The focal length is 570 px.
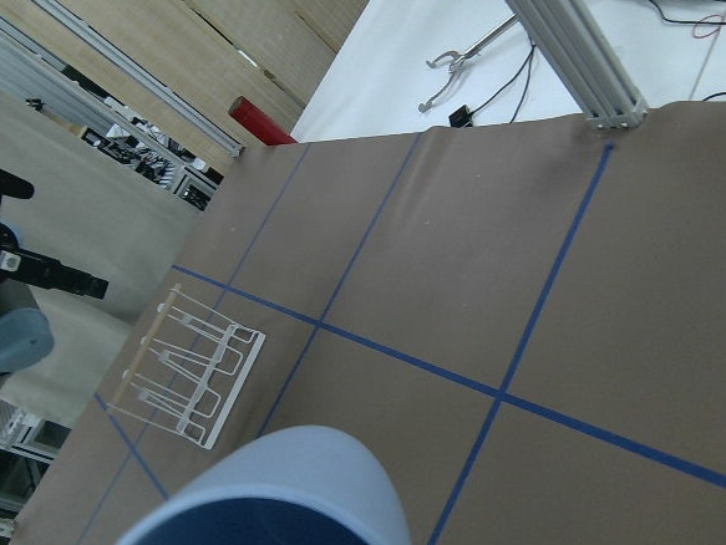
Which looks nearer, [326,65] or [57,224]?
[57,224]

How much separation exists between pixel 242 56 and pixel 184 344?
118.1cm

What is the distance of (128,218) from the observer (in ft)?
6.760

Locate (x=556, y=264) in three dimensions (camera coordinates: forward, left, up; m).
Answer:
(0.693, -0.233, 0.010)

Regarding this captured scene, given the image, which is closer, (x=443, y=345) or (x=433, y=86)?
(x=443, y=345)

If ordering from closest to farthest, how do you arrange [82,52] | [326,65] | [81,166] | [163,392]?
[163,392] → [82,52] → [81,166] → [326,65]

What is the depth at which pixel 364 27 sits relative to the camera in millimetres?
1774

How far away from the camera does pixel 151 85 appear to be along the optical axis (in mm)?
1501

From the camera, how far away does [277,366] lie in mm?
1000

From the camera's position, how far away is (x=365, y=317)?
0.896 m

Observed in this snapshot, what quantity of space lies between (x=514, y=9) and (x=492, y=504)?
0.540 meters

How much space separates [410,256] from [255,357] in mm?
368

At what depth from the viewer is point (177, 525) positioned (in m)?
0.150

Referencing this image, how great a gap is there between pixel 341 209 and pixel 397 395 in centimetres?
46.1

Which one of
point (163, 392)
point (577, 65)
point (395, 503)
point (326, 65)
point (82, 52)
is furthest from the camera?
point (326, 65)

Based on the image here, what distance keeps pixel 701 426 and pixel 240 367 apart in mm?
786

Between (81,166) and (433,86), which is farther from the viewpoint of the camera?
(81,166)

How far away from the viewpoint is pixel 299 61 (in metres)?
2.234

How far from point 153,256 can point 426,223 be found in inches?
58.60

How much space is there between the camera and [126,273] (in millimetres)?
2061

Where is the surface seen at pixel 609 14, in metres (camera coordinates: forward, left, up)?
(1.017, -0.435, 0.456)

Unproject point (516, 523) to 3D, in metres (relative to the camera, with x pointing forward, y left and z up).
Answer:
(0.566, -0.152, -0.249)

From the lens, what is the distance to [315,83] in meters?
2.279
